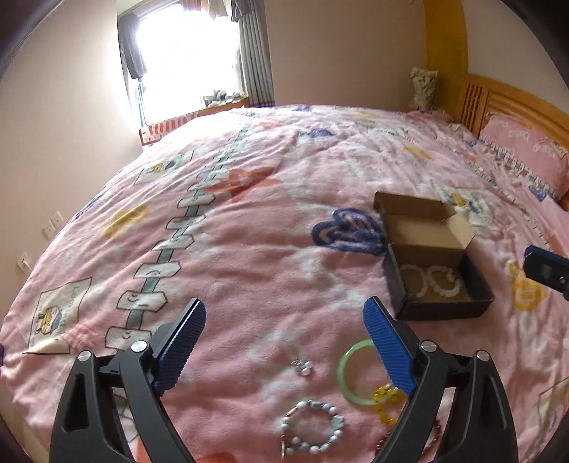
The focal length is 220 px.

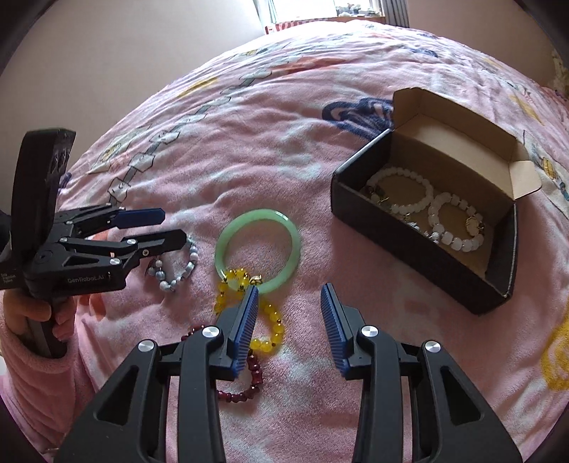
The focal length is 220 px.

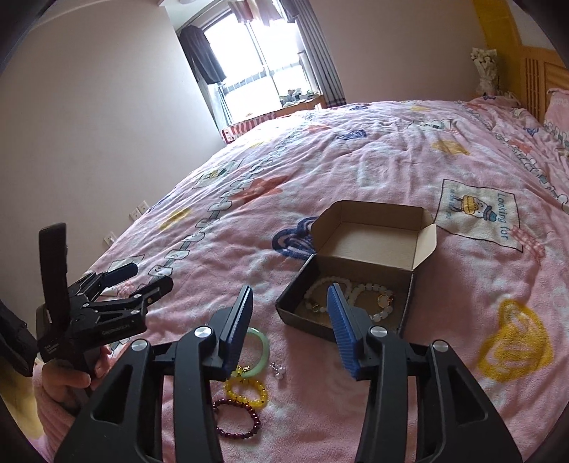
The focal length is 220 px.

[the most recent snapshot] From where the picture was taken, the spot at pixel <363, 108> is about 42.6 inches away.
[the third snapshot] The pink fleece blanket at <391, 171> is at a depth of 18.1 inches.
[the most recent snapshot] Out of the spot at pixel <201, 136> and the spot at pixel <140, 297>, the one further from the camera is the spot at pixel <201, 136>.
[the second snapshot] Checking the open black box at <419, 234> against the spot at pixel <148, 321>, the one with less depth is the open black box at <419, 234>.
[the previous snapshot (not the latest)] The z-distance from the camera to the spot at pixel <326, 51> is 16.4 inches.
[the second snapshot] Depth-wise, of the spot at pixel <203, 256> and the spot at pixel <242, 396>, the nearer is the spot at pixel <242, 396>.
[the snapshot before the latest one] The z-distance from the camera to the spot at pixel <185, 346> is 2.6 inches.
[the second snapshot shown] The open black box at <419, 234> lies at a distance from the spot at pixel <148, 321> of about 9.1 inches.
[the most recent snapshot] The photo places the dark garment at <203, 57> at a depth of 72.9 inches.
